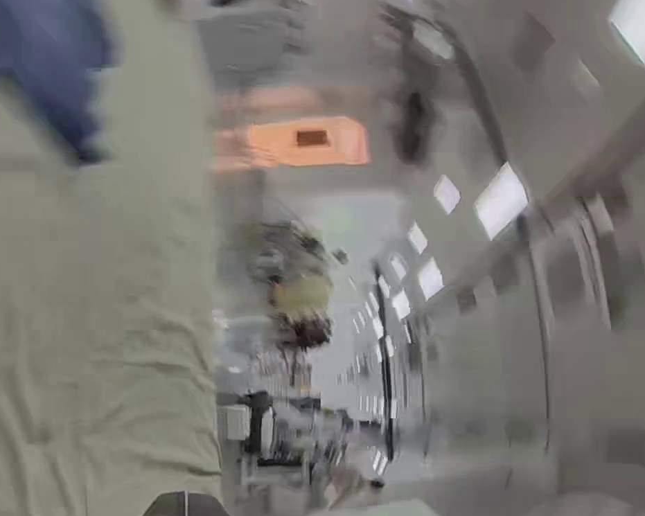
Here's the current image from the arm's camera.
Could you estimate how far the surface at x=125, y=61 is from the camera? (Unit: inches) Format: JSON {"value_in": 23.4}
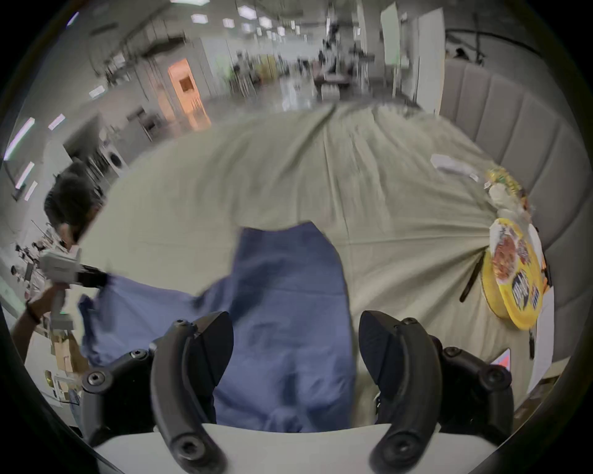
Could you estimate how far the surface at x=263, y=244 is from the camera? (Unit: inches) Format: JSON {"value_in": 9.8}
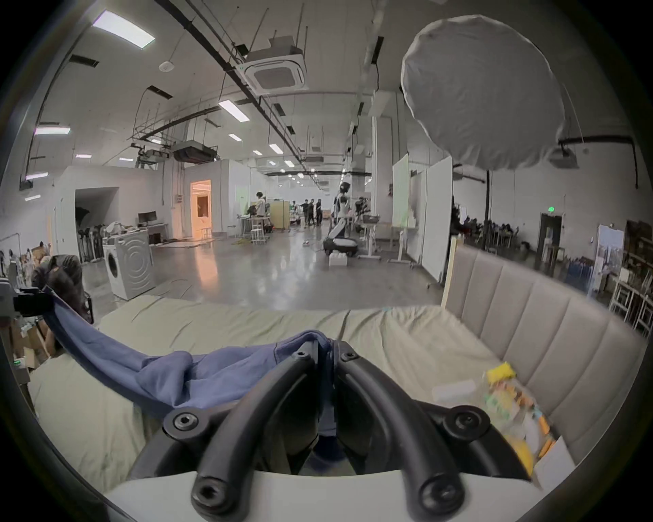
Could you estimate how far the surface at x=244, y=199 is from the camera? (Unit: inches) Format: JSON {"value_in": 267.0}
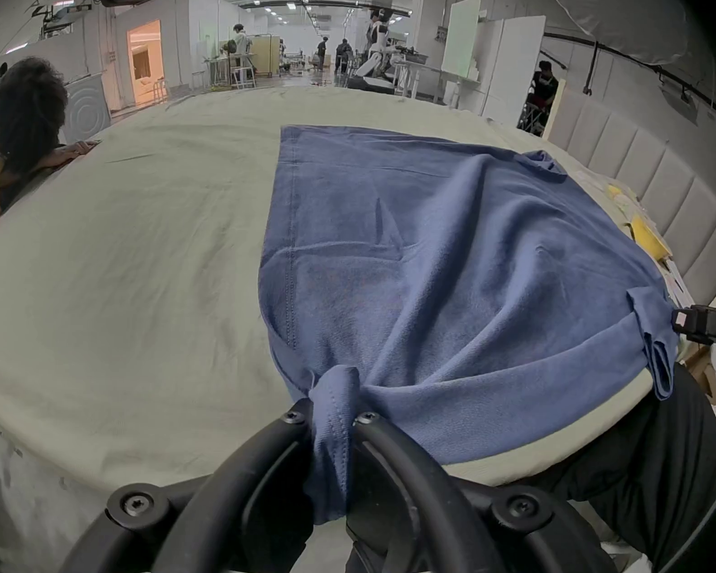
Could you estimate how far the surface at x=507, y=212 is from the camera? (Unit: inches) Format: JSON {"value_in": 9.0}
